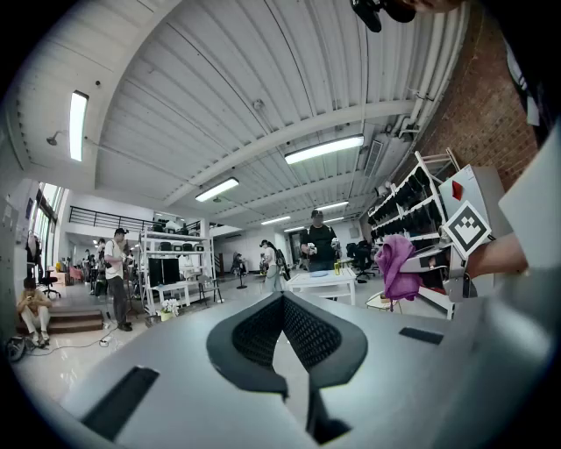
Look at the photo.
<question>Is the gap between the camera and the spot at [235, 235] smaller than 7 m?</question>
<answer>yes</answer>
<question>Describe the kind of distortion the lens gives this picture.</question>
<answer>Wide-angle fisheye curvature</answer>
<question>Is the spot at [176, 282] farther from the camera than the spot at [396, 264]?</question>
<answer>yes</answer>
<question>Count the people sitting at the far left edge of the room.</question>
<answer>There is one person sitting there.</answer>
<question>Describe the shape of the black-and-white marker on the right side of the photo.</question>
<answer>It is a square turned to look like a diamond.</answer>
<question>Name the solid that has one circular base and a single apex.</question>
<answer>A cone</answer>
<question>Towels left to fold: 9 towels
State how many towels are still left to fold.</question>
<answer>9 towels</answer>
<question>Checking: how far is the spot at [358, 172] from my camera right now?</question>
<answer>3.1 m</answer>
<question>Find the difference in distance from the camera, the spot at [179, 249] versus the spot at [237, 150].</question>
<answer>0.9 m</answer>
